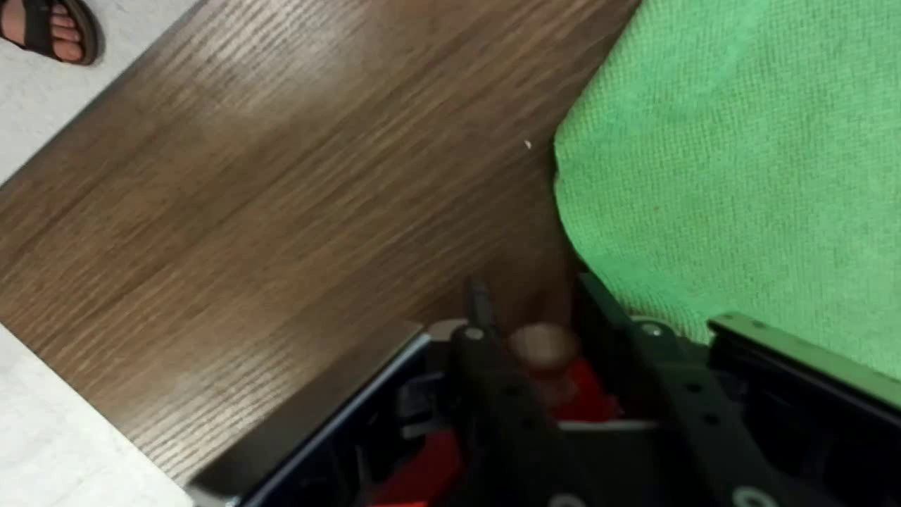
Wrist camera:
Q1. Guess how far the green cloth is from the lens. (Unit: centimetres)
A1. Around 17.8 cm.

